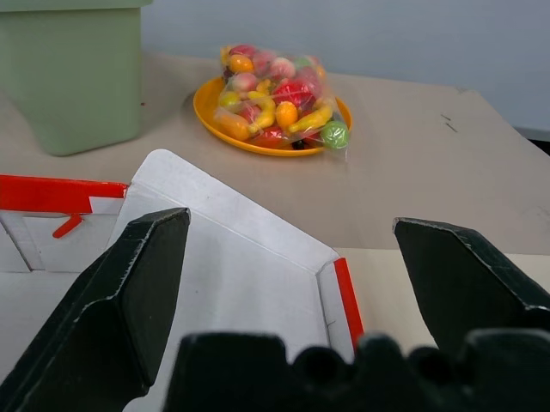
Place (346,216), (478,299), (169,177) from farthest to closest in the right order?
(346,216), (169,177), (478,299)

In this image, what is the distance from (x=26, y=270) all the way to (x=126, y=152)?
6.27 inches

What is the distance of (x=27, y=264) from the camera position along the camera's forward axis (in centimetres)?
20.5

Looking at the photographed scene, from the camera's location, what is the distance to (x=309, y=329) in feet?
0.675

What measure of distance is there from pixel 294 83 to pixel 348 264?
214 mm

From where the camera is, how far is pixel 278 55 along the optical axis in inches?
16.61

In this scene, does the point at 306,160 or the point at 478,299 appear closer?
the point at 478,299

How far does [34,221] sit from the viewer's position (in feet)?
0.611

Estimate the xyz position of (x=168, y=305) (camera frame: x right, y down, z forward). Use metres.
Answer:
(-0.024, 0.024, 0.079)

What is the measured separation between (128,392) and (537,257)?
0.359m

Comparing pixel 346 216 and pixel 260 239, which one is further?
pixel 346 216

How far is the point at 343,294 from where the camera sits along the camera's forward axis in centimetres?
21.8

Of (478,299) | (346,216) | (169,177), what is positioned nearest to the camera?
(478,299)

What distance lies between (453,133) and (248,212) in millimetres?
389

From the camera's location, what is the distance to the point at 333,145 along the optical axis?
1.186ft

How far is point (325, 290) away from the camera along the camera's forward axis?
0.758 feet

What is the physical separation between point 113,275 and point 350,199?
284 millimetres

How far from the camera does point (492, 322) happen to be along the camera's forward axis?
2.49 inches

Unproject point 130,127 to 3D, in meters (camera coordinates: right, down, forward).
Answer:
(-0.142, -0.078, 0.342)

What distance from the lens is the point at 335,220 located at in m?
0.300

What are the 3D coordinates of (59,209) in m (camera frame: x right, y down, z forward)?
(-0.114, 0.003, 0.183)

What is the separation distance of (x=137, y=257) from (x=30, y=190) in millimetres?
147

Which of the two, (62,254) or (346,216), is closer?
(62,254)
